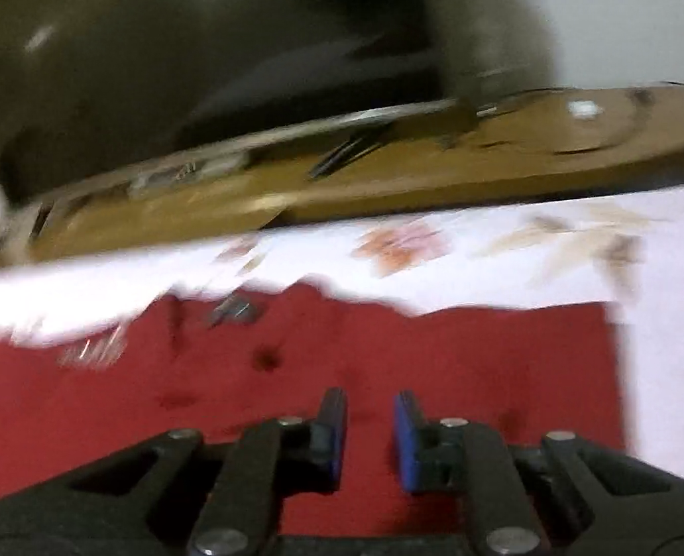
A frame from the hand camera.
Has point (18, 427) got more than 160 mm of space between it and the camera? yes
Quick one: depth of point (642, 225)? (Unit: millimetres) 289 mm
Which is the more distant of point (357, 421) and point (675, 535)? point (357, 421)
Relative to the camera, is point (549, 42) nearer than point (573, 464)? no
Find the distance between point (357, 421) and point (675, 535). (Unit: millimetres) 169 mm
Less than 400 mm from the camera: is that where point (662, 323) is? yes
